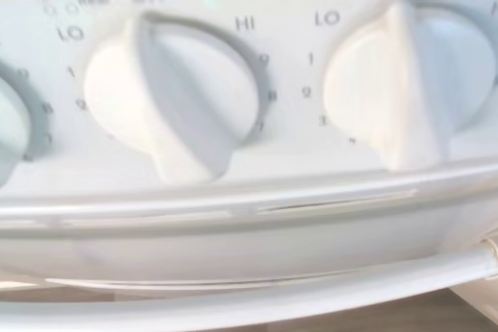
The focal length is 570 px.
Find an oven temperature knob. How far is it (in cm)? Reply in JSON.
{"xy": [169, 88], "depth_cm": 14.9}
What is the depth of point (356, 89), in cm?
16.5
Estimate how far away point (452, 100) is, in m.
0.163
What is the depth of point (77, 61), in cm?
16.3
